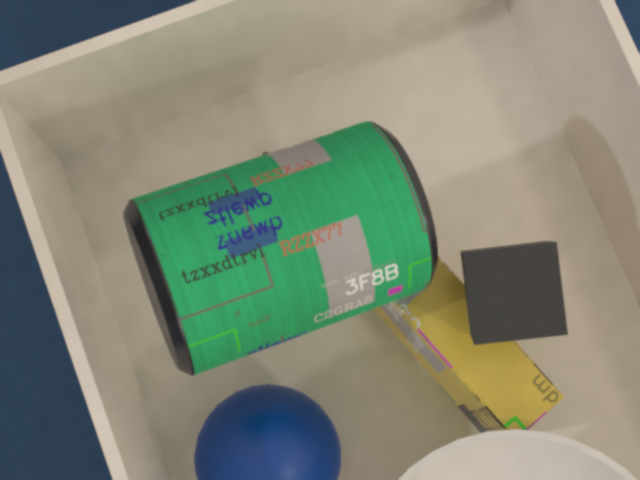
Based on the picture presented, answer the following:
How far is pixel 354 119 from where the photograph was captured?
22.36 inches

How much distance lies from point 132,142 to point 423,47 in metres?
0.161

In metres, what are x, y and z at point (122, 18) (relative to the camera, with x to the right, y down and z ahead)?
(-0.106, -0.119, 0.582)

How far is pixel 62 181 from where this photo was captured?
544mm

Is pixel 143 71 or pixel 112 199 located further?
pixel 112 199

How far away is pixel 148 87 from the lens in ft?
1.681

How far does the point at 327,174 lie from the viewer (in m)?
0.416

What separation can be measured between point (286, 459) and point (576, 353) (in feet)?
0.551

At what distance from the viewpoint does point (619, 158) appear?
501 mm

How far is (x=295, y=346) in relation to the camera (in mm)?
545

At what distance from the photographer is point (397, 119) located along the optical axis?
1.864 feet

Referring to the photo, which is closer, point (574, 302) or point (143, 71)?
point (143, 71)

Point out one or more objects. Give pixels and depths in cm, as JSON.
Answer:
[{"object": "can", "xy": [282, 244], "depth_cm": 40.5}]

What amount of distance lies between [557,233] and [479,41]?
0.361 feet

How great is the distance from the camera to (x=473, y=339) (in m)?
0.435

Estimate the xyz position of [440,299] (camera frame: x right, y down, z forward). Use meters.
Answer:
(0.053, 0.026, 0.475)

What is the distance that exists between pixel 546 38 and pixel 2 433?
1.093ft
